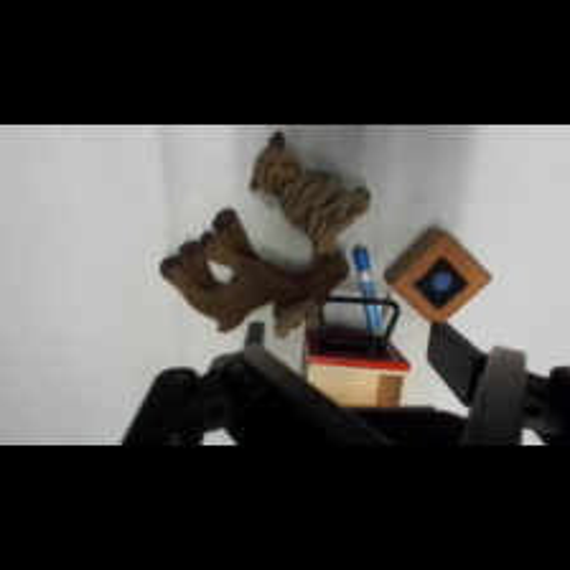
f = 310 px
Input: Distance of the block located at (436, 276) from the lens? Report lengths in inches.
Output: 14.5in
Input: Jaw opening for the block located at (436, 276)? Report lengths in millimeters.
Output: 95mm
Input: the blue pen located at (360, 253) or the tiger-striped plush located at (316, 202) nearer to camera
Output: The tiger-striped plush
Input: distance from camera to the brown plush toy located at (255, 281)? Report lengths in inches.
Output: 14.3in
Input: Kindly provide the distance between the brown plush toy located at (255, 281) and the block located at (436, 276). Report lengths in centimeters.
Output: 21.6cm
